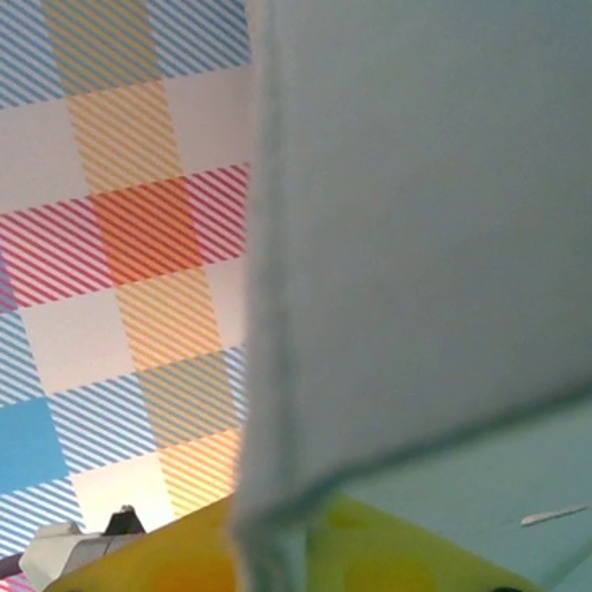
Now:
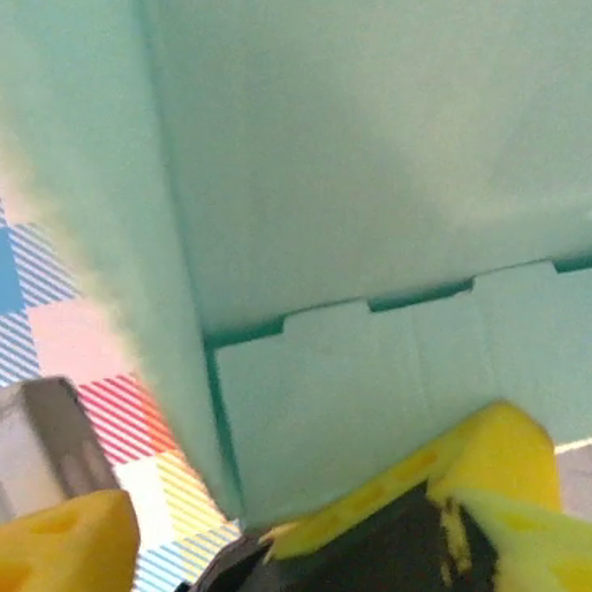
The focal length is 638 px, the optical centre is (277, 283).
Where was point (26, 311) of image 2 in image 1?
out of view
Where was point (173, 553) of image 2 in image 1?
[134, 384]
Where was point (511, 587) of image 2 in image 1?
on the gripper
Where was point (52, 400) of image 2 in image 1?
moved
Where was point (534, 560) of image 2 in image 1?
on the gripper
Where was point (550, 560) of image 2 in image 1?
on the gripper
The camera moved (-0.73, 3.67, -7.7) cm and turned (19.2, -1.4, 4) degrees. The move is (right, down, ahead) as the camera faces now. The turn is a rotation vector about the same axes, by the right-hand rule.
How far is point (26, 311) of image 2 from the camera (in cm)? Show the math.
In image 1: out of view, so can't triangulate
Depth by eye ≈ 63.8 cm
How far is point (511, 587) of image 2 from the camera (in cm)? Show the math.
In image 1: it moves with the camera, so can't triangulate
Depth by eye ≈ 6.6 cm
